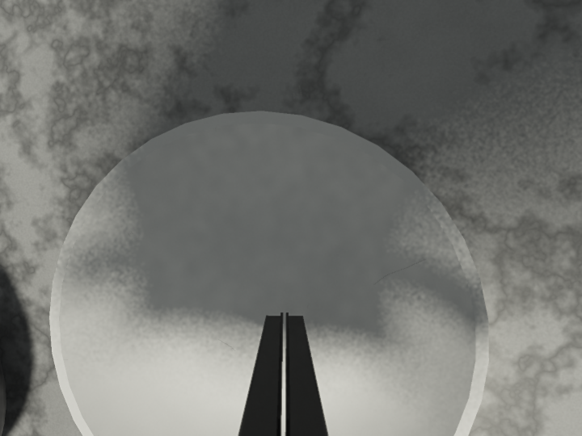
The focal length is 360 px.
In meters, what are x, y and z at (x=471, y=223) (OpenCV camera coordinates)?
(0.054, 0.002, 0.109)

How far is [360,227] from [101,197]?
0.238 ft

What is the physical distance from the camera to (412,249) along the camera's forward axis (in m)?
0.10

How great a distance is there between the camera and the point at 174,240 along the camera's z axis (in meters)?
0.12

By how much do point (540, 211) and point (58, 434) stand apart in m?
0.18

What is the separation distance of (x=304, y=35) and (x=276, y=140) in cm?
4.0

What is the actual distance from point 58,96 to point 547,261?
6.47 inches

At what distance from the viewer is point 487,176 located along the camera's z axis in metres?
0.11

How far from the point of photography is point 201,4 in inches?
4.56

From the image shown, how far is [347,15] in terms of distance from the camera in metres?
0.11

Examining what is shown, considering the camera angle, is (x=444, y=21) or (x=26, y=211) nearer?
(x=444, y=21)

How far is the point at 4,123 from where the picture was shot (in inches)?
5.01

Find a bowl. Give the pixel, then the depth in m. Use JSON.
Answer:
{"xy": [251, 253], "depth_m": 0.114}

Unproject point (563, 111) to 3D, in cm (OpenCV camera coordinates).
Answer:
(7.8, -3.1, 10.4)

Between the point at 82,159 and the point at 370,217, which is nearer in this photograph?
the point at 370,217

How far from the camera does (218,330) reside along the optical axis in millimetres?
117

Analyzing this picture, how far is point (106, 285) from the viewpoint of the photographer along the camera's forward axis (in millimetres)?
111
